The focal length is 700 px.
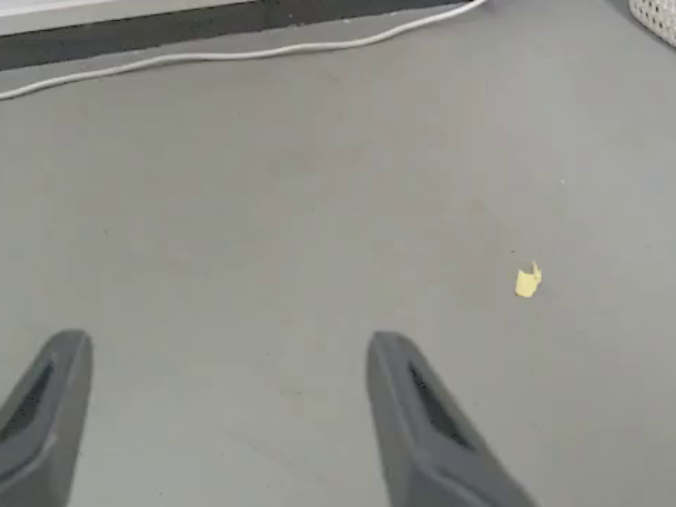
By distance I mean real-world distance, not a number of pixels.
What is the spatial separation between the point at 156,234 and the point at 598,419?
0.413m

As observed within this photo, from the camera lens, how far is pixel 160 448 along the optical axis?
509mm

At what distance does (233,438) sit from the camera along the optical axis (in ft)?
1.719

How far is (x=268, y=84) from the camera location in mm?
832

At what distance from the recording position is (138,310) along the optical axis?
0.591m

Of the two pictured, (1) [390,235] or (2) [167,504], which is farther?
(1) [390,235]

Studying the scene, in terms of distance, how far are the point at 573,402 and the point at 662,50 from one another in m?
0.569

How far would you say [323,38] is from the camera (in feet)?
2.944

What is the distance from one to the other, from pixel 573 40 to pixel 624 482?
61.1 cm

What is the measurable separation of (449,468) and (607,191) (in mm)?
735

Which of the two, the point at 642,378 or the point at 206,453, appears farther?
the point at 642,378

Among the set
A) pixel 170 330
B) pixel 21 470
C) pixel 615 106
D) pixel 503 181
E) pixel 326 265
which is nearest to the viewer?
pixel 21 470

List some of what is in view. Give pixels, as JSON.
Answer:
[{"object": "white cable", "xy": [209, 57]}]

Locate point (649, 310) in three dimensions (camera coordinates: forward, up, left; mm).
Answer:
(663, -52, -269)

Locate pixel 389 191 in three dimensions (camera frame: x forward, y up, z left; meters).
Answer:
(0.733, 0.062, -0.048)

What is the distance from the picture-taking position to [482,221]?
0.720 m

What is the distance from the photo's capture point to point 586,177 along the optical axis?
78.1 cm

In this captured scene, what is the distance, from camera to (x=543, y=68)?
2.986ft
